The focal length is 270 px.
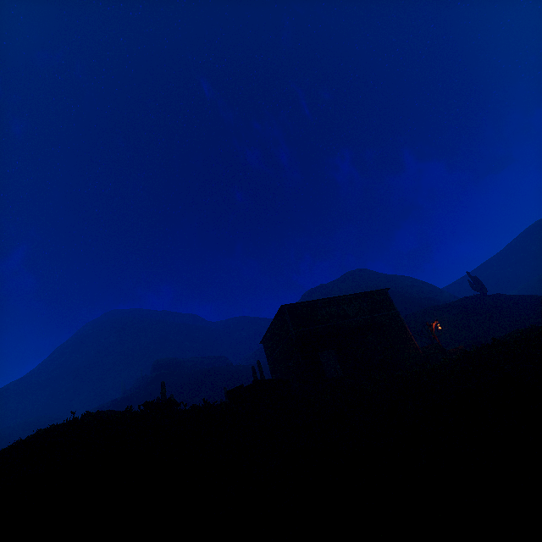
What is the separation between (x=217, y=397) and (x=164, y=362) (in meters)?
19.6

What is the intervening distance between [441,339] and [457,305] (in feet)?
19.7

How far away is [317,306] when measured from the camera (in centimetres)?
2172

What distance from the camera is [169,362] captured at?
187ft

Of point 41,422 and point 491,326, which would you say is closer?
point 491,326

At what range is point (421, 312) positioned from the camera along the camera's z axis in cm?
3850

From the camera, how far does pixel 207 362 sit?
6253 cm

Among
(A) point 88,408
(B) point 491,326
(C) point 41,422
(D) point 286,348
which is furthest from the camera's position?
(A) point 88,408

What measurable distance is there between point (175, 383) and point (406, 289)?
48.7 meters

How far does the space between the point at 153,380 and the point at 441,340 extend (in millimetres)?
49196

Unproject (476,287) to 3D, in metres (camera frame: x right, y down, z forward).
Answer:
(30.34, 2.44, 40.03)

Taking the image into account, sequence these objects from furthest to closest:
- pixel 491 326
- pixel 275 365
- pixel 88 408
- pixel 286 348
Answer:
pixel 88 408 > pixel 491 326 > pixel 275 365 > pixel 286 348

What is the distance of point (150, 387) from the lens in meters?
49.6

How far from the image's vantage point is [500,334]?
27391 millimetres

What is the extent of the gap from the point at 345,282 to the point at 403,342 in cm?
4942

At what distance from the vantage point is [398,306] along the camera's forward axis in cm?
4934

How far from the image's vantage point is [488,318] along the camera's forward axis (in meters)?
32.8

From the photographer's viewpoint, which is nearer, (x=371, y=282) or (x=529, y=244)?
(x=371, y=282)

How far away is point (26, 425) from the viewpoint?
54.7 m

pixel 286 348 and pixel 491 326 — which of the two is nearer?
pixel 286 348

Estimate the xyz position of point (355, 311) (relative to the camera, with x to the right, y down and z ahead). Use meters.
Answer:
(6.92, 3.31, 22.27)

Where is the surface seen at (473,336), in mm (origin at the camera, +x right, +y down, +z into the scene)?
(23833, 7712, 31844)

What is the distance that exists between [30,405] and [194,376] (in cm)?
5614
